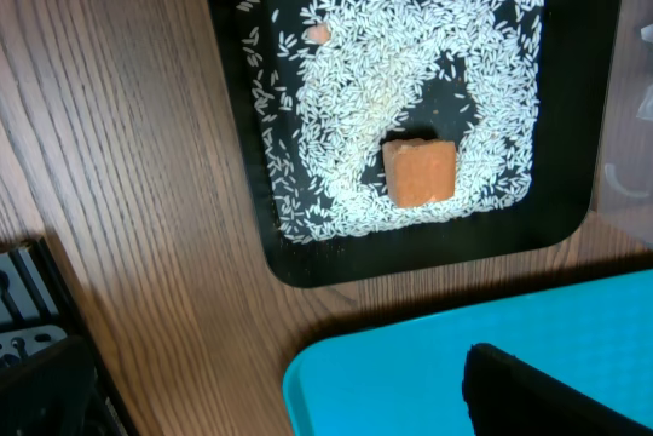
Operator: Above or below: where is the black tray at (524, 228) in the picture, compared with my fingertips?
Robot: above
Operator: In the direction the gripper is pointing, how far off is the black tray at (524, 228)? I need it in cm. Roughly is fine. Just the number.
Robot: 16
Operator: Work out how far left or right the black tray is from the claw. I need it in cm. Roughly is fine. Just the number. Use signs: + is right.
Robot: 16
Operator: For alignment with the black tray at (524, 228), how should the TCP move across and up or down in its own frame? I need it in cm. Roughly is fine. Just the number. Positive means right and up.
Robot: [16, -5]
